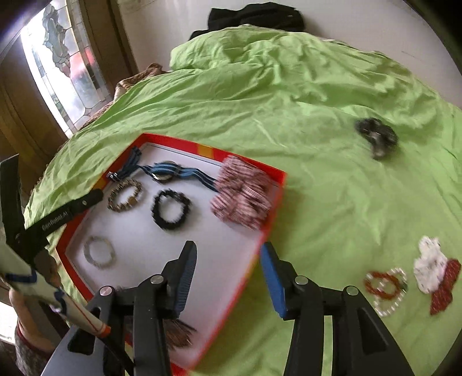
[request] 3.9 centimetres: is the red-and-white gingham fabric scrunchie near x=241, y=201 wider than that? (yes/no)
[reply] Yes.
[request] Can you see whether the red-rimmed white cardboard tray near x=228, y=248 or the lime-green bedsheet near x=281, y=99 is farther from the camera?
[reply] The lime-green bedsheet.
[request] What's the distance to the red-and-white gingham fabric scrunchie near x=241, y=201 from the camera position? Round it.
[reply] About 19 centimetres.
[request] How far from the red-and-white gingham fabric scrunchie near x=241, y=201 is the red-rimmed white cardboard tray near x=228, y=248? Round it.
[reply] About 6 centimetres.
